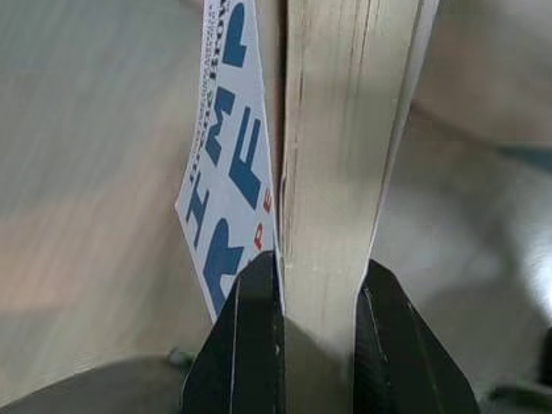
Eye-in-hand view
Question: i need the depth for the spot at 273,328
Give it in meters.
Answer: 0.078 m.

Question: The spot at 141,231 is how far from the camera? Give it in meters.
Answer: 0.837 m.

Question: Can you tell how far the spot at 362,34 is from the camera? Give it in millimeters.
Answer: 75 mm.

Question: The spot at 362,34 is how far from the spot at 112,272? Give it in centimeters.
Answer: 83.8 cm.

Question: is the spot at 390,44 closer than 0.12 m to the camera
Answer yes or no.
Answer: Yes.

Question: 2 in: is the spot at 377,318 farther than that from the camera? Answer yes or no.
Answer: Yes.

